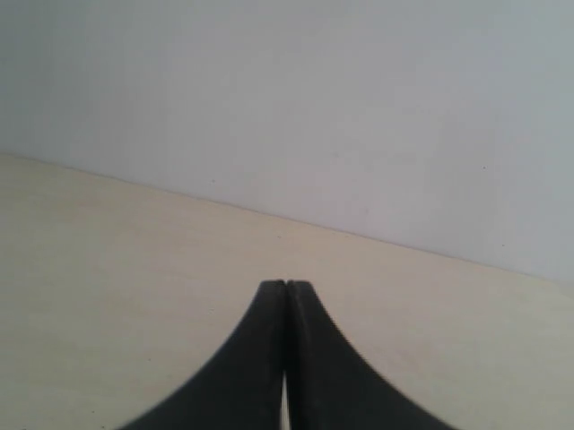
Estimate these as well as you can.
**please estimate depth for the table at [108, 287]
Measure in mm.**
It's 449 millimetres away.

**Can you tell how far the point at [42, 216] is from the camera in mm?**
Close to 531 millimetres.

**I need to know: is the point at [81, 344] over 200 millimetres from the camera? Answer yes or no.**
yes

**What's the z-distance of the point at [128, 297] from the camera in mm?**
Close to 443 millimetres.

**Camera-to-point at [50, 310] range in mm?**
Looks like 400 millimetres.

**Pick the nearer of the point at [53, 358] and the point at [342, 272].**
Closer: the point at [53, 358]

